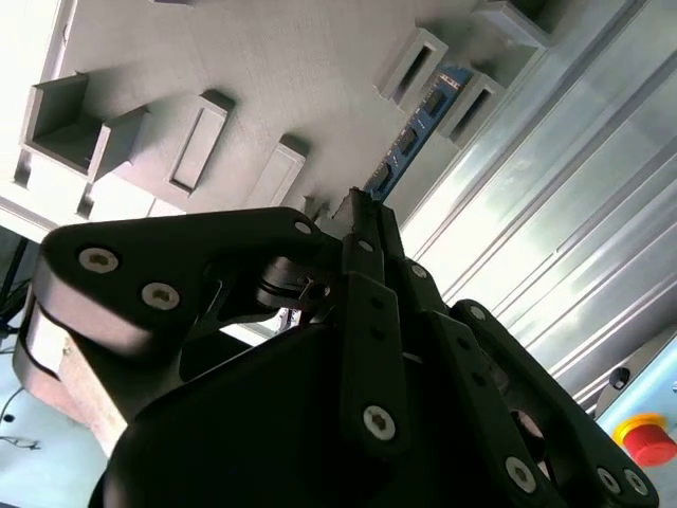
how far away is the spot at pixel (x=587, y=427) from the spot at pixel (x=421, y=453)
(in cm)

4.8 cm

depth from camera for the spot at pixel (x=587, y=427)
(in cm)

9.5 cm

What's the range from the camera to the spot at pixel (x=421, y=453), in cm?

7.3 cm

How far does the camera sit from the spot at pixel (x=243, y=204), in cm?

25.4 cm

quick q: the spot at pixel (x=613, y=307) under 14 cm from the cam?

no

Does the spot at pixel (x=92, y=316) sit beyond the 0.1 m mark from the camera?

no

